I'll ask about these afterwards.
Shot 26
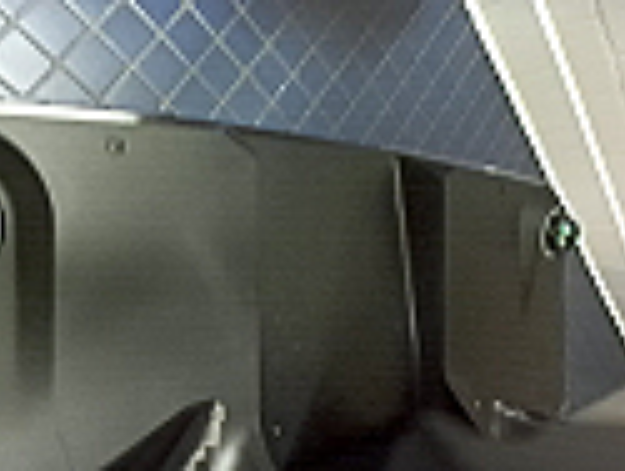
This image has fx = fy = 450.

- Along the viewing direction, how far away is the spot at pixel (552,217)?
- about 49.2 centimetres
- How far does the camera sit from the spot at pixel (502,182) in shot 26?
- about 46.2 centimetres
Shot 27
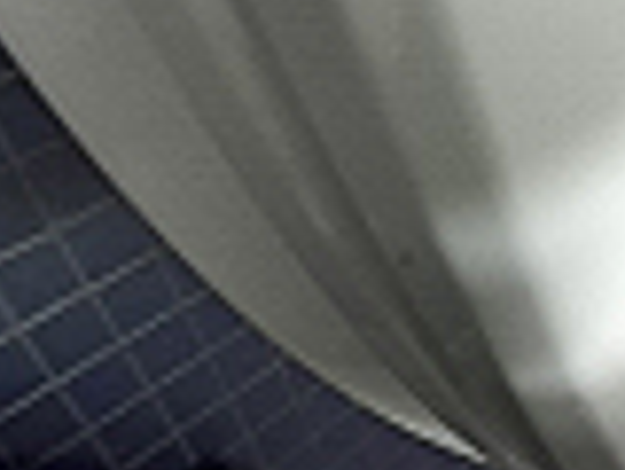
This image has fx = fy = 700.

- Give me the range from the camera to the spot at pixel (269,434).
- about 67.4 centimetres
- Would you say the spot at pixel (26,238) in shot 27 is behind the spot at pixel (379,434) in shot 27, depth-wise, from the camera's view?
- no
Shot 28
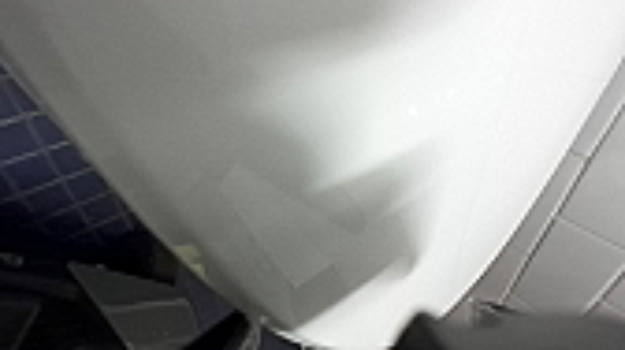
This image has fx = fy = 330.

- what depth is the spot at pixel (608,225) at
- about 45.3 centimetres
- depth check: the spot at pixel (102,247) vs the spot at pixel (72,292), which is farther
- the spot at pixel (102,247)
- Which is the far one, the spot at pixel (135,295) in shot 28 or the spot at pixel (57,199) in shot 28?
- the spot at pixel (57,199) in shot 28
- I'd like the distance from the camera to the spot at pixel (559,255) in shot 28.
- about 50.4 centimetres
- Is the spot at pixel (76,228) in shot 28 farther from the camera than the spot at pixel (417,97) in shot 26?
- no
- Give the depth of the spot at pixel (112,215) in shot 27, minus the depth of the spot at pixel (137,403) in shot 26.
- 30.3 centimetres
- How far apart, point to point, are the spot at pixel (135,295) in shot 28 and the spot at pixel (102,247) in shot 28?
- about 20.7 centimetres
